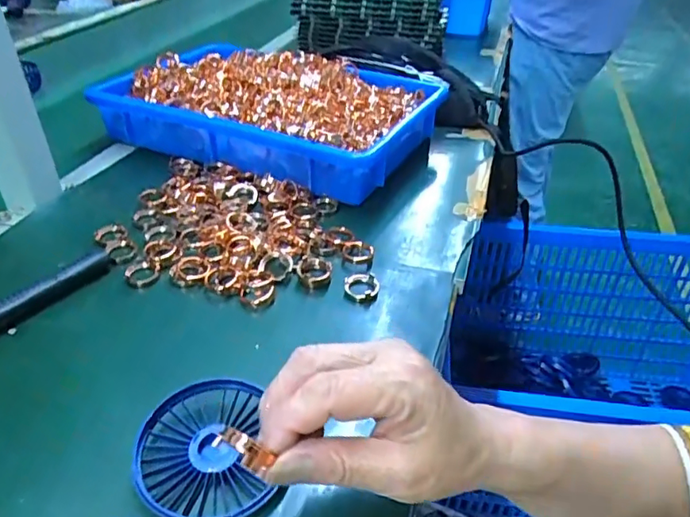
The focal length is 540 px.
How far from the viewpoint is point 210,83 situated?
0.604 metres

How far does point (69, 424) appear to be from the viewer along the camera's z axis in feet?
1.139

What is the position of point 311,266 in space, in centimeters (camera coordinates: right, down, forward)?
(-2.8, 0.6, 45.2)

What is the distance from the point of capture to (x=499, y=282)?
1197 millimetres

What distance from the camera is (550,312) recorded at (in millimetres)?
1228

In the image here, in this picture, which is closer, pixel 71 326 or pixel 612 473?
pixel 612 473

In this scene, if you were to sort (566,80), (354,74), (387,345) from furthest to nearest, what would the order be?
(566,80)
(354,74)
(387,345)

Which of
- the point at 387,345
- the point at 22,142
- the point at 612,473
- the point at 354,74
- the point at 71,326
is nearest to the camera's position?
the point at 387,345

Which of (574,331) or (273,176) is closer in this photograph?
(273,176)

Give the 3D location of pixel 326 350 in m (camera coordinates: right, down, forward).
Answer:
(-0.008, 0.042, 0.247)

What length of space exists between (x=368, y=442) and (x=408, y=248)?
0.269m

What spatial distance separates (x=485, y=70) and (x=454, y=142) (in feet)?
1.103

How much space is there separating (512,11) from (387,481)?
3.351ft

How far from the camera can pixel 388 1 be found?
28.85 inches

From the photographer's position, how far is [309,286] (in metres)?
0.440

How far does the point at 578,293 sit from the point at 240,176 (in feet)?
2.975

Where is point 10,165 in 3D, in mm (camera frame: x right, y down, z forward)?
(-307, -86, 499)

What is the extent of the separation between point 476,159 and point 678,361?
927mm

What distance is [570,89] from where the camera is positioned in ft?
3.902

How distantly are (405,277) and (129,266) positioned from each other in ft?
0.751

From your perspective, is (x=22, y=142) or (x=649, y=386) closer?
(x=22, y=142)

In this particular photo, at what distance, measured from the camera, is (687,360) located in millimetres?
1241

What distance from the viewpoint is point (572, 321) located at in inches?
48.66
